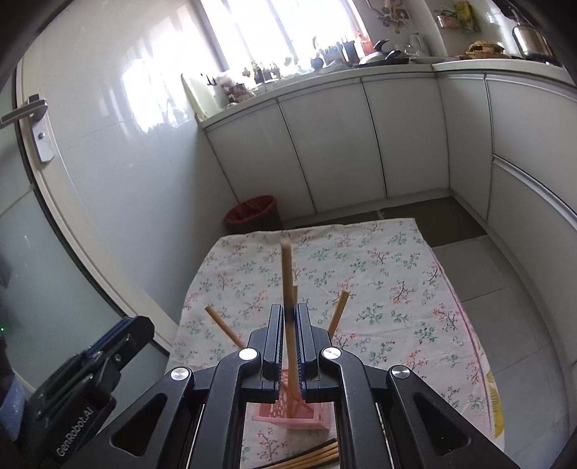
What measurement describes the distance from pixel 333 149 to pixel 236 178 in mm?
515

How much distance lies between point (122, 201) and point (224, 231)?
556 millimetres

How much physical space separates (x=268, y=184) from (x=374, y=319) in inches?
35.99

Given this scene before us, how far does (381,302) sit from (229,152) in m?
0.984

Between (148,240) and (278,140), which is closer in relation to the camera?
(148,240)

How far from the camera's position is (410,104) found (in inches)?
29.39

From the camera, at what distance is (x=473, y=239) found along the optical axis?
756 mm

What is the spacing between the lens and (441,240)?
0.834 metres

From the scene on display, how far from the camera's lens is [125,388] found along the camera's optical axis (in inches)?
11.26

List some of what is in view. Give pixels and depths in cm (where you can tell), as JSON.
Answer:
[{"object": "holder", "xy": [292, 407], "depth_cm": 20.5}, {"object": "glass door", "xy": [65, 223]}]

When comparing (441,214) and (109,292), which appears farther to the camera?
(441,214)

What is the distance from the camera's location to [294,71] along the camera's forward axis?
3.760ft

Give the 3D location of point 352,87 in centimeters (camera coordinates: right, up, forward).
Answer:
(27.7, 73.0, 75.2)

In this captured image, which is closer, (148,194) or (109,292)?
(109,292)

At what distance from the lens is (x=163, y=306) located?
572 mm

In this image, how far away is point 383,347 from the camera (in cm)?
31.7

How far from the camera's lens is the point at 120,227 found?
467 millimetres

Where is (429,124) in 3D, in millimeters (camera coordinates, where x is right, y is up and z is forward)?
(675, 627, 786)
